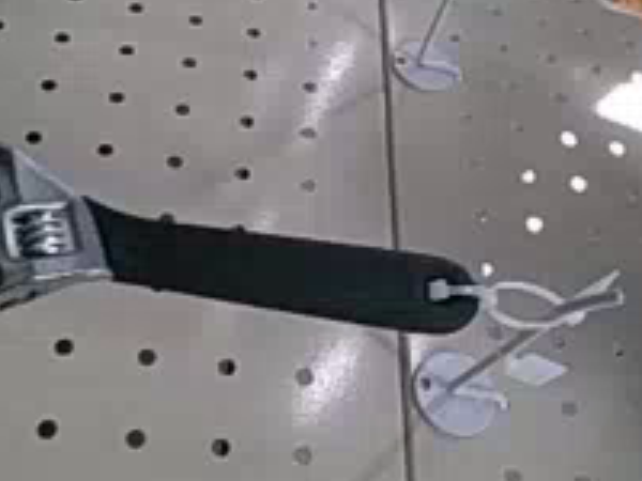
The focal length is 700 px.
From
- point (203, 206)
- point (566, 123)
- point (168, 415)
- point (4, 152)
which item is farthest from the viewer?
point (566, 123)

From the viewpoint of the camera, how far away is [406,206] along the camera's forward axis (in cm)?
31.4

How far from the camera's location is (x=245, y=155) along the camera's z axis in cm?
30.1

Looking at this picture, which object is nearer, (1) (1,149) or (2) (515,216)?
(1) (1,149)

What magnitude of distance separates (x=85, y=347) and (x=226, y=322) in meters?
0.052

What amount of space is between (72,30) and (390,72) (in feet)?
0.511

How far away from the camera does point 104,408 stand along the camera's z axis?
0.231 m

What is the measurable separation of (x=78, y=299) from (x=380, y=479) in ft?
0.411

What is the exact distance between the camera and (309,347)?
266 mm

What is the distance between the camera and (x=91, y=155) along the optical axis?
0.910 ft

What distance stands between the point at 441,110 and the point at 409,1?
7.8 cm

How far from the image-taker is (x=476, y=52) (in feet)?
1.252

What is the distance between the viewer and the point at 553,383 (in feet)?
0.956

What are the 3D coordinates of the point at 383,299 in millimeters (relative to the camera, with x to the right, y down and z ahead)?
(15, 15, 177)

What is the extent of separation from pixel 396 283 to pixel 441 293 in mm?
12

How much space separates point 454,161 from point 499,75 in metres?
0.072

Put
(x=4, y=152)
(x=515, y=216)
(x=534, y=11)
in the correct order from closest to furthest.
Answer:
(x=4, y=152), (x=515, y=216), (x=534, y=11)

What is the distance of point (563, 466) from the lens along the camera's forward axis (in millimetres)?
274

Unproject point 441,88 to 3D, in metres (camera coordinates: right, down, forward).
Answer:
(0.060, -0.078, 0.358)

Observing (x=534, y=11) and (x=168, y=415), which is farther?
(x=534, y=11)

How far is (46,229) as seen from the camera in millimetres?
162

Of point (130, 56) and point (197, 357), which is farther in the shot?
point (130, 56)

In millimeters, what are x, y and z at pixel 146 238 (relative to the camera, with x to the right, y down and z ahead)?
(-43, 0, 168)
